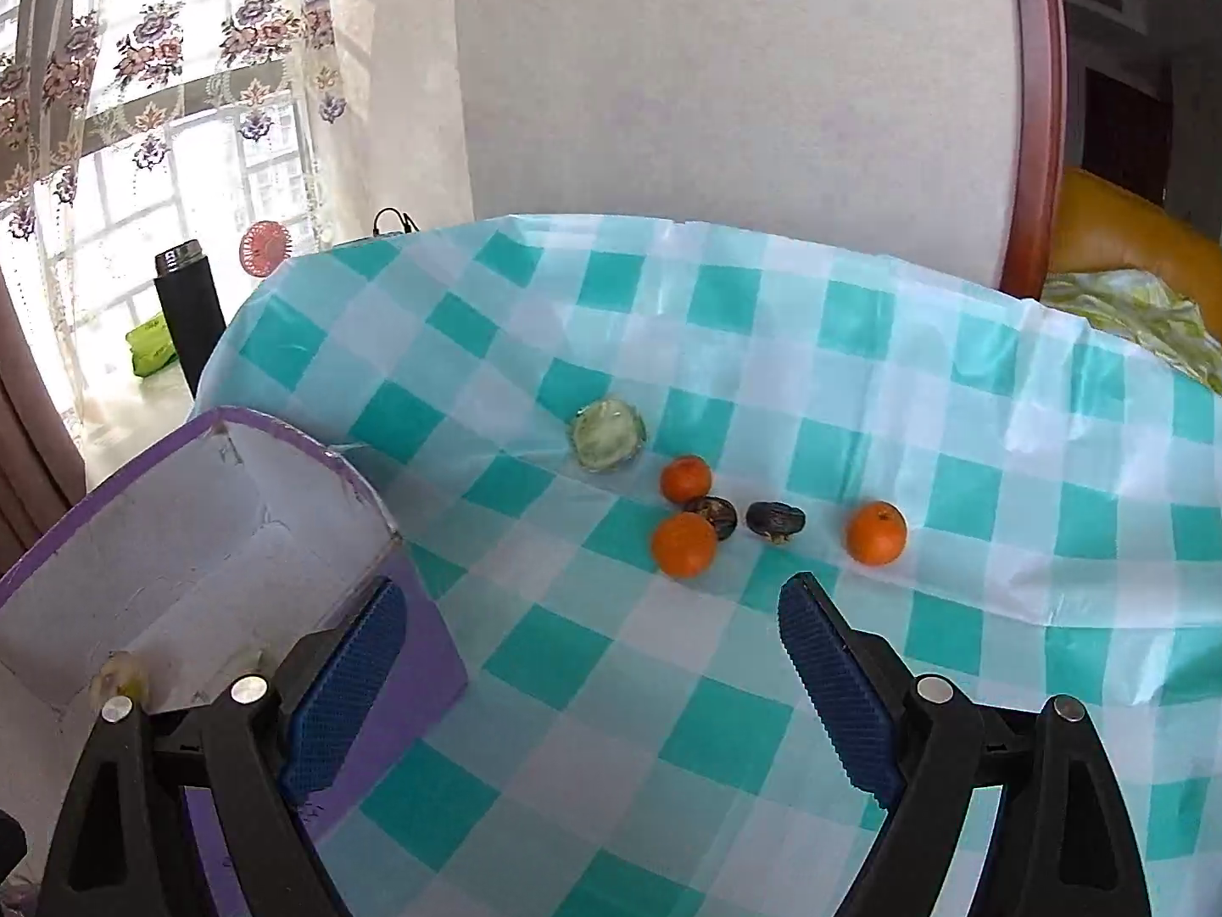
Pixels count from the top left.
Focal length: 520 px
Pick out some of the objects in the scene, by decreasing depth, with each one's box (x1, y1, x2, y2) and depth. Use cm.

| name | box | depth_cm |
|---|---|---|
| pink round fan | [239, 221, 291, 278] | 63.3 |
| black bottle | [154, 239, 226, 395] | 37.7 |
| orange fruit | [660, 456, 712, 505] | 36.8 |
| dark brown mushroom | [683, 495, 738, 541] | 34.8 |
| dark brown mushroom | [745, 501, 806, 544] | 33.1 |
| orange fruit | [650, 512, 718, 579] | 31.4 |
| orange fruit | [845, 501, 907, 566] | 30.6 |

